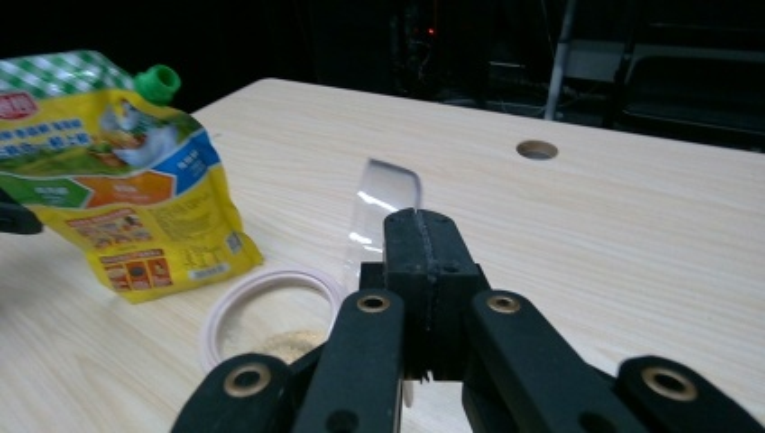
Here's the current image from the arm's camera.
Input: Would a 0.05 meters slot accommodate the green cap widthwise?
Output: yes
Input: Tell me the distance between the camera and the green cap. Report lengths in meters.
Output: 0.237 meters
